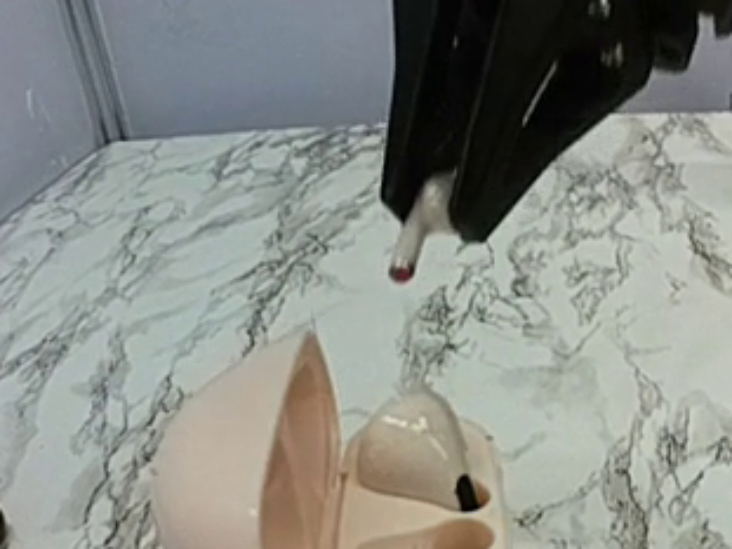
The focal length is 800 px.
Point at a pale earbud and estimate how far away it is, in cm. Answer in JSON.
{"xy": [413, 453], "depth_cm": 9.4}
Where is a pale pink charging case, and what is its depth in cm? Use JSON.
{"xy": [276, 538], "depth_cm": 7.5}
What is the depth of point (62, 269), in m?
0.62
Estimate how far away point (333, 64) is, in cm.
83.7
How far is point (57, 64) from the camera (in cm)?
85.8
